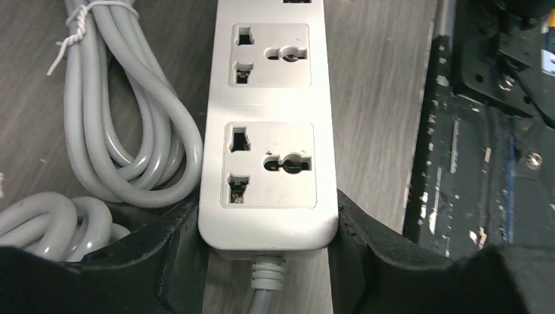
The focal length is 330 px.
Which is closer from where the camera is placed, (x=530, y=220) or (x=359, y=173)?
(x=359, y=173)

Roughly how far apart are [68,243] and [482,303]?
0.113 metres

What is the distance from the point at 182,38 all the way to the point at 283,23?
0.201 ft

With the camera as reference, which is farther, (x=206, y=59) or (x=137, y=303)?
(x=206, y=59)

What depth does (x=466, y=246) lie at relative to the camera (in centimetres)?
18.9

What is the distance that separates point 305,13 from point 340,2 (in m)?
0.081

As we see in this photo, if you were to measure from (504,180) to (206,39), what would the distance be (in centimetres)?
20.3

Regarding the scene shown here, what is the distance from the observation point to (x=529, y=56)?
23.3cm

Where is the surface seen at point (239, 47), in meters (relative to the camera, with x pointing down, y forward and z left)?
(-0.047, 0.139, 0.016)

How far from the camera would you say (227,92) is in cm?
13.0

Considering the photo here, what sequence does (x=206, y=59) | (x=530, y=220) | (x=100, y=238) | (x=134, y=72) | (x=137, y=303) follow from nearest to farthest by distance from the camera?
(x=137, y=303) → (x=100, y=238) → (x=134, y=72) → (x=206, y=59) → (x=530, y=220)

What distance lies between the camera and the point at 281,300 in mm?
153

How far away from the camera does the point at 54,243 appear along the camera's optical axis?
99 millimetres

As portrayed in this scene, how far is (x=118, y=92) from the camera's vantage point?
157mm

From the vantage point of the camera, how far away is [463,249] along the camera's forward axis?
18.8 cm

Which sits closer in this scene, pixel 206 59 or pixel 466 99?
pixel 206 59

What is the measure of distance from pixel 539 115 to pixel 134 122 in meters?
0.255

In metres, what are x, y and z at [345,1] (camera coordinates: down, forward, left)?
(-0.103, 0.215, -0.044)

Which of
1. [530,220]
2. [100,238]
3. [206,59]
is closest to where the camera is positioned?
[100,238]

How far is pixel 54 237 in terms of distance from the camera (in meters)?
0.100

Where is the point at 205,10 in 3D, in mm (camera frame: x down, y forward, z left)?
(-83, 183, 41)

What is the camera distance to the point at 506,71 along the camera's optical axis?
22.6 centimetres

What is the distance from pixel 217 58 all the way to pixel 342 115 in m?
0.084
